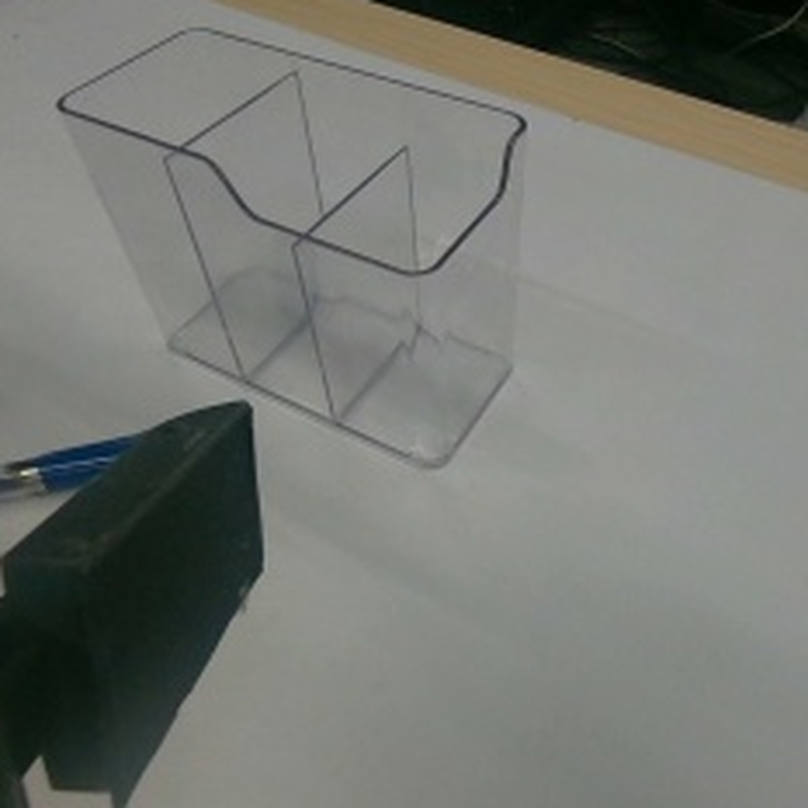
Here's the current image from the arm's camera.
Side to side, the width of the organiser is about 0.136 meters.
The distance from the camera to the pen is 0.245 meters.
